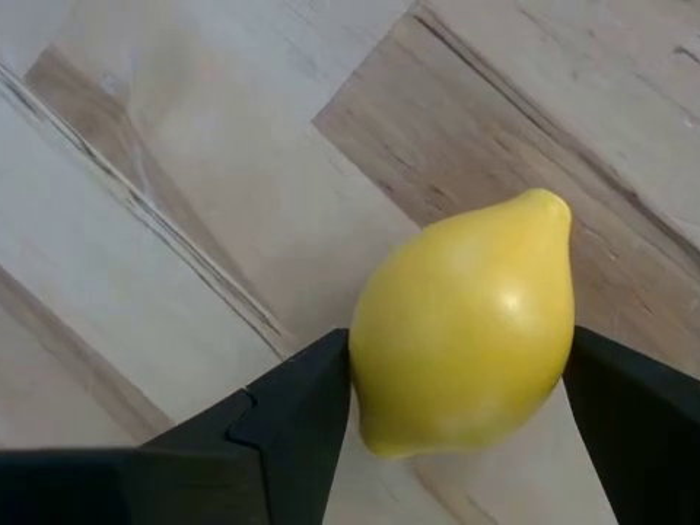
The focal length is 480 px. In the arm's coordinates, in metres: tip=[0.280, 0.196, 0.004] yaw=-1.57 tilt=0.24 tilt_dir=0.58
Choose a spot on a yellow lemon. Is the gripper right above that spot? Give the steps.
Yellow lemon: pixel (464, 324)
Going straight down, the gripper lands at: (466, 343)
Error right in the picture ≈ 0.001 m
Error up in the picture ≈ 0.010 m
Picture right, in the arm's axes = (cos(yaw), sin(yaw)) = (cos(-1.57), sin(-1.57)) = (0.001, -1.000)
Picture up, in the arm's axes = (-sin(yaw), cos(yaw)) = (1.000, 0.001)
Move = error right · picture right + error up · picture up = 0.001 · (0.001, -1.000) + 0.010 · (1.000, 0.001) = (0.010, -0.001) m
Target = tip + move = (0.280, 0.196) + (0.010, -0.001) = (0.290, 0.195) m
Distance to move = √(0.010² + (-0.001)²) = 0.010 m
Lined up (within 0.02 m)? 0.010 < 0.02, so yes
